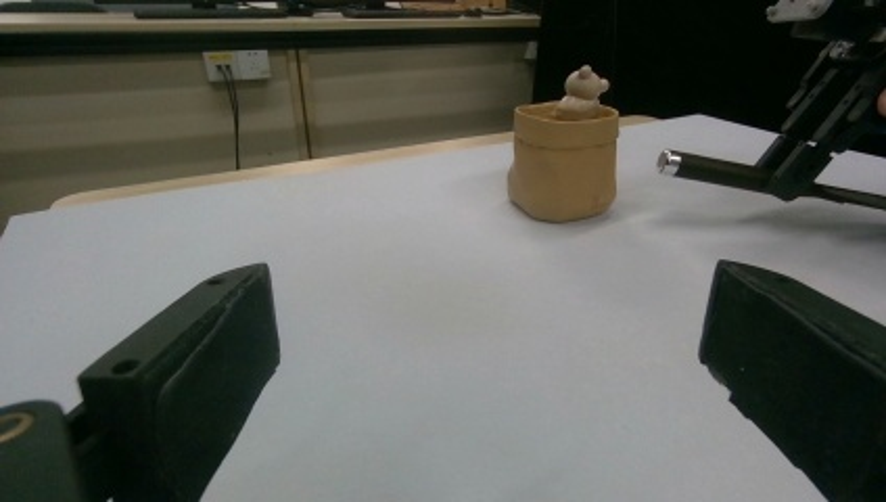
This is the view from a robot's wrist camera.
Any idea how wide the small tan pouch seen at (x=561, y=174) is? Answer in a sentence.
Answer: The real width of the small tan pouch seen at (x=561, y=174) is roughly 7 cm.
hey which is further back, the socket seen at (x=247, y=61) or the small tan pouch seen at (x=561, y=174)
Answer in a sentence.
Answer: In this photo, of the socket seen at (x=247, y=61) and the small tan pouch seen at (x=561, y=174), the more distant one is the socket.
